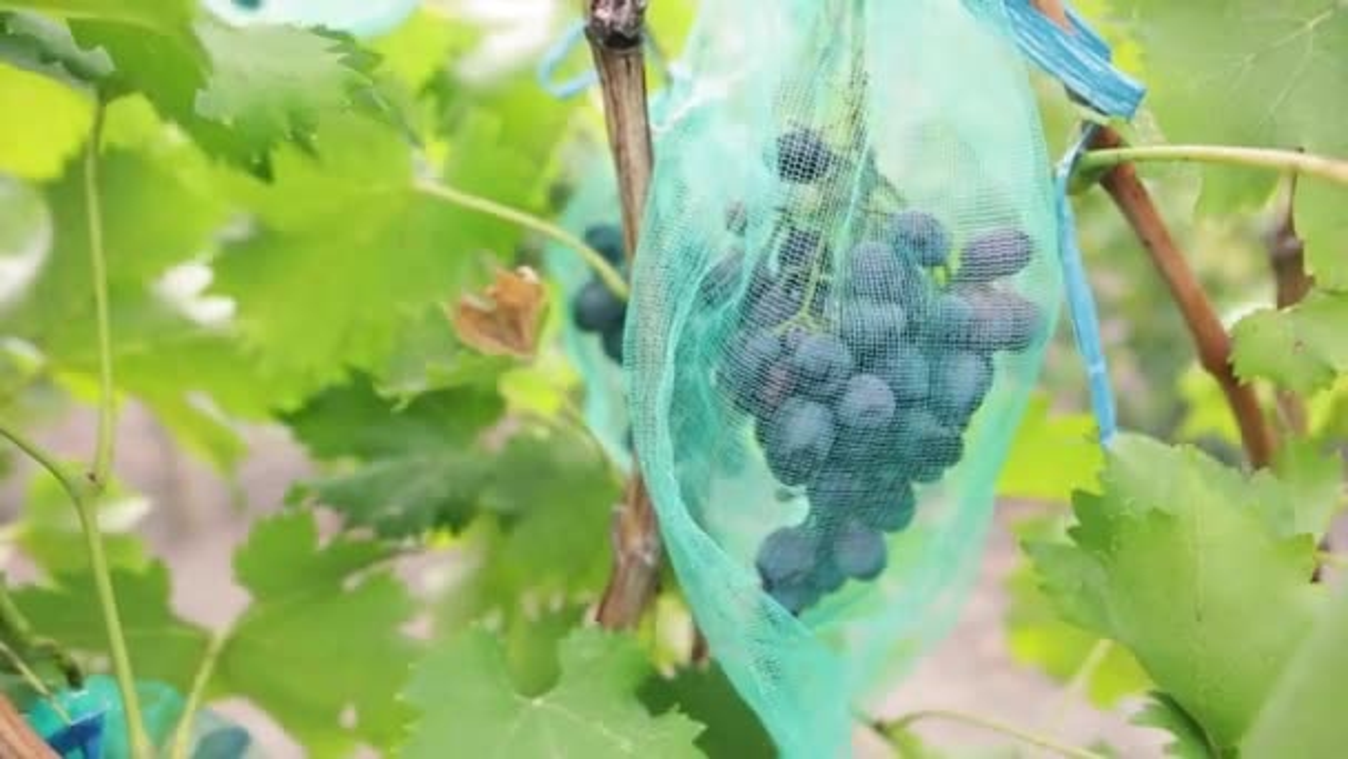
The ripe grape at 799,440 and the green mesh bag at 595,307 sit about 0.20 meters from each other.
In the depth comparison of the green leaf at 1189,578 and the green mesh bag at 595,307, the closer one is the green leaf.
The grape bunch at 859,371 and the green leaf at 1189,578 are 0.12 meters apart.
